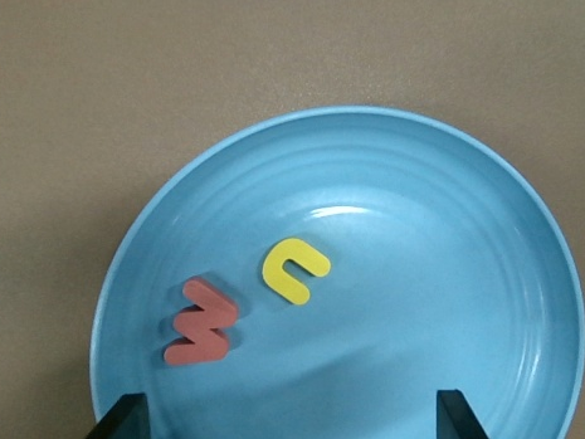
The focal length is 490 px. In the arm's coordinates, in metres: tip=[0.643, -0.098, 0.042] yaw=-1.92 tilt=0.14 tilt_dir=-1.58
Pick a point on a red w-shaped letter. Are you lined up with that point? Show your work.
Red w-shaped letter: at (200, 323)
Going straight down, the gripper lands at: (286, 355)
Gap right in the picture ≈ -0.034 m
Gap up in the picture ≈ 0.017 m
Picture right, in the arm's axes = (cos(yaw), sin(yaw)) = (cos(-1.92), sin(-1.92)) = (-0.342, -0.940)
Picture up, in the arm's axes = (-sin(yaw), cos(yaw)) = (0.940, -0.342)
Move = gap right × picture right + gap up × picture up = -0.034 × (-0.342, -0.940) + 0.017 × (0.940, -0.342) = (0.028, 0.026) m
Goal = tip + move = (0.643, -0.098) + (0.028, 0.026) = (0.671, -0.072) m
Distance to move = √(0.028² + 0.026²) = 0.038 m
Lined up (within 0.02 m)? 0.038 ≥ 0.02, so no
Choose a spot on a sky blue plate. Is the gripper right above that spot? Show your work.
Sky blue plate: at (449, 257)
Going straight down, the gripper lands at: (286, 355)
Gap right in the picture ≈ 0.072 m
Gap up in the picture ≈ 0.039 m
Picture right, in the arm's axes = (cos(yaw), sin(yaw)) = (cos(-1.92), sin(-1.92)) = (-0.342, -0.940)
Picture up, in the arm's axes = (-sin(yaw), cos(yaw)) = (0.940, -0.342)
Move = gap right × picture right + gap up × picture up = 0.072 × (-0.342, -0.940) + 0.039 × (0.940, -0.342) = (0.012, -0.081) m
Goal = tip + move = (0.643, -0.098) + (0.012, -0.081) = (0.655, -0.179) m
Distance to move = √(0.012² + (-0.081)²) = 0.082 m
Lined up (within 0.02 m)? 0.082 ≥ 0.02, so no
